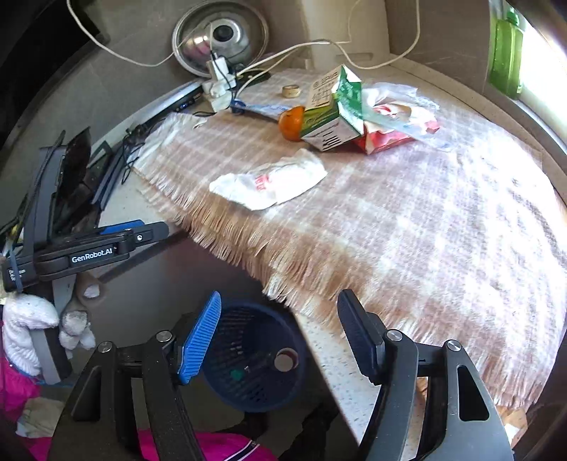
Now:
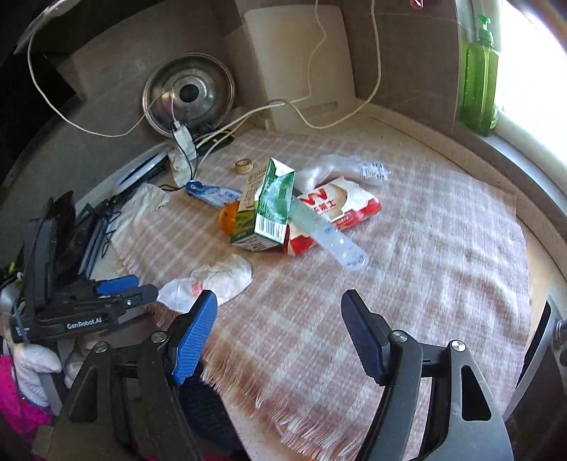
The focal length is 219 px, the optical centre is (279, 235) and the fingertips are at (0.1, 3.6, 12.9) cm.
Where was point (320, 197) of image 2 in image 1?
[385, 109]
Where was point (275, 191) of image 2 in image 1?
[348, 92]
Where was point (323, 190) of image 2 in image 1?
[385, 106]
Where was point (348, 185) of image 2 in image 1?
[408, 104]
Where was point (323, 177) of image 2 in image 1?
[380, 99]
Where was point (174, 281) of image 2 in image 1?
[231, 175]
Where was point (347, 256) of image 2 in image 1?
[434, 143]
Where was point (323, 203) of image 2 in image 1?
[388, 114]
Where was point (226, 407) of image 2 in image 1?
[303, 328]
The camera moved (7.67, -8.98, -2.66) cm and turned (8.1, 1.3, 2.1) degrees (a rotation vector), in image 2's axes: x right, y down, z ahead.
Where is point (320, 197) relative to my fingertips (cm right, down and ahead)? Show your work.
Same point in image 1: (385, 109)
Lens distortion: too large to triangulate
Depth by eye ~ 28.9 cm
Right of the camera ~ 5.5 cm
Down from the camera ~ -5.2 cm
From the fingertips = (right, down, depth) - fingertips = (5.5, -5.2, 28.9) - (0.1, 3.6, 12.9) = (5.4, -8.8, 16.0) cm
Between the fingers? no
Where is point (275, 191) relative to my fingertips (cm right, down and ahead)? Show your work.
Same point in image 1: (348, 92)
Lens distortion: too large to triangulate
Depth by eye ~ 25.9 cm
Right of the camera ~ -0.6 cm
Down from the camera ~ -5.3 cm
From the fingertips = (right, down, depth) - fingertips = (-0.6, -5.3, 25.9) - (0.1, 3.6, 12.9) = (-0.7, -8.9, 13.0) cm
Between the fingers? no
